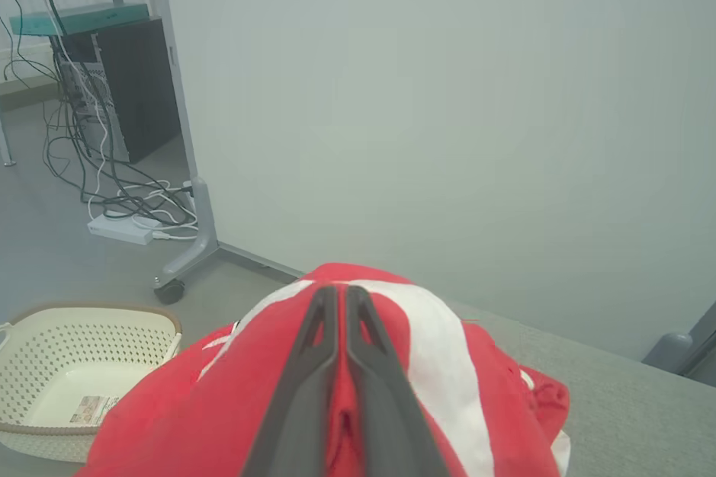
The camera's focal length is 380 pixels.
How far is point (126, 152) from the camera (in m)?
1.29
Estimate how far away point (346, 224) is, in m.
0.71
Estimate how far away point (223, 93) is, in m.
0.67
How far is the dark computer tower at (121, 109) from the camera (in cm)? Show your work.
Physical size ~ 41.0 cm
Endpoints: (105, 28), (132, 162)
Size in the image = sqrt((132 - 105)**2 + (162 - 28)**2) = 137 px
Depth = focal length * physical size / size in the image = 380 * 41.0 / 137 = 113.7 cm
